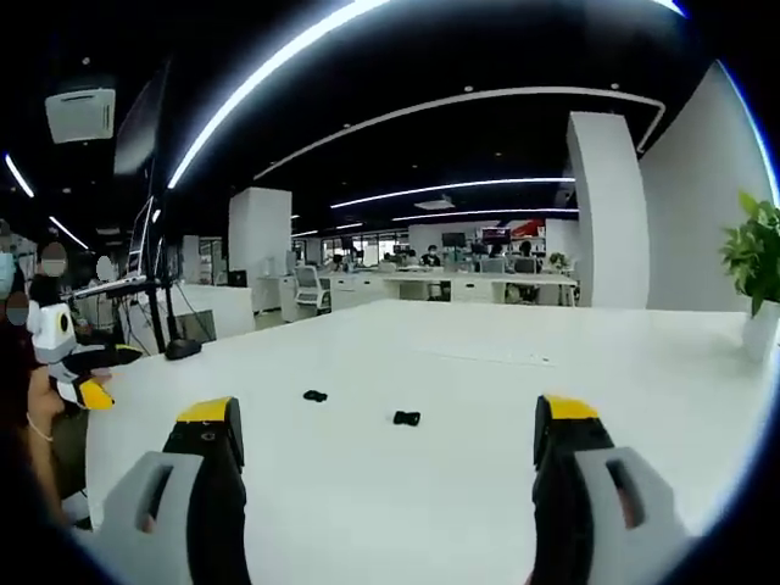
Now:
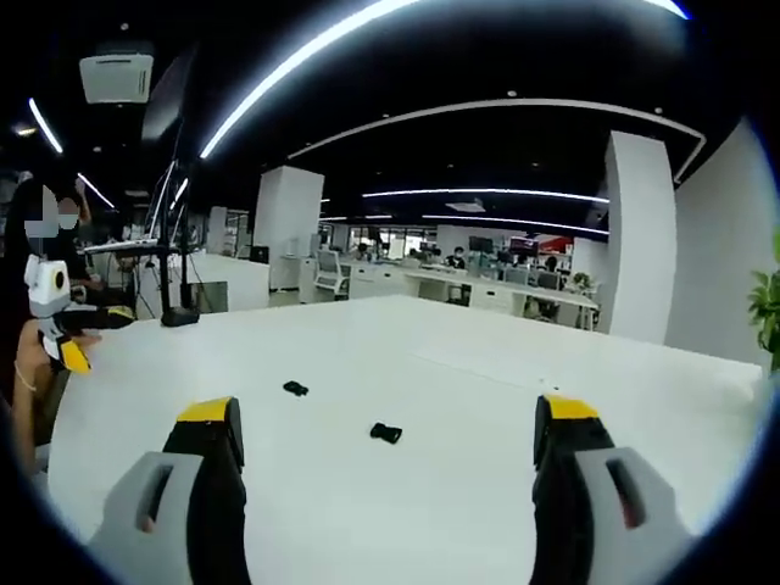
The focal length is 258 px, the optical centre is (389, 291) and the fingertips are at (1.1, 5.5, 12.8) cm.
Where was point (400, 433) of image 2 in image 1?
[419, 416]
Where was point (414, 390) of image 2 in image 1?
[422, 380]
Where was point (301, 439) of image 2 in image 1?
[333, 437]
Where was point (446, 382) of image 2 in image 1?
[448, 369]
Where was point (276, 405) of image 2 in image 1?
[300, 413]
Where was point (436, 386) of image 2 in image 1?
[441, 374]
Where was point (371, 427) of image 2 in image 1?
[392, 415]
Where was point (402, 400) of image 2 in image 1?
[414, 388]
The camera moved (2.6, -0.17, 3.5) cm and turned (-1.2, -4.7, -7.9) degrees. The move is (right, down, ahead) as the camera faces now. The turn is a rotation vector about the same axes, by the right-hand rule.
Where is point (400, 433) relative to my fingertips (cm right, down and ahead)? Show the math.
Match in image 1: (419, 416)
Lens distortion: large, but it has little effect on this depth
Corrected for the turn = (419, 416) rotated by (1.2, 4.7, 7.9) degrees = (423, 415)
Shift in x = 423 - 400 = 23 px
Pixels from centre = 423 - 389 = 34 px
Depth = (focal length * move right - pixels from centre * move ahead) / shift = (258 * 2.6 - 34 * 3.5) / 23 = (670.8 - 119) / 23 = 551.8 / 23 = 24.0 cm
Right of the camera: about 1.2 cm
Down from the camera: about 14.9 cm
Offset = (right, down, depth) - fingertips = (1.2, 14.9, 24.0) - (1.1, 5.5, 12.8) = (0.1, 9.4, 11.2) cm
If I closed now, would that point be between the fingertips? no
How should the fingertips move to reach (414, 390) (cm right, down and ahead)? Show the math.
Match in image 1: (422, 380)
Lens distortion: too large to triangulate
Estimated depth: about 33.5 cm
Right of the camera: about 3.5 cm
Down from the camera: about 13.7 cm
Offset = (right, down, depth) - fingertips = (3.5, 13.7, 33.5) - (1.1, 5.5, 12.8) = (2.4, 8.2, 20.7) cm
If I closed now, would that point be between the fingertips? no
